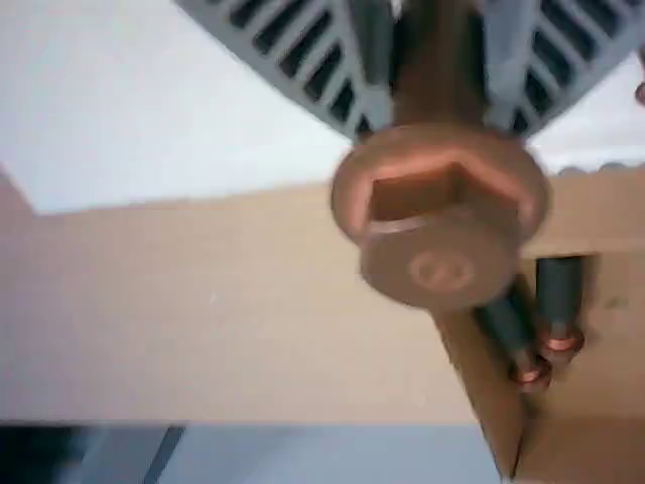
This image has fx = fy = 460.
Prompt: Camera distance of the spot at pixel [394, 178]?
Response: Along the camera's viewing axis, the spot at pixel [394, 178] is 66 millimetres out.

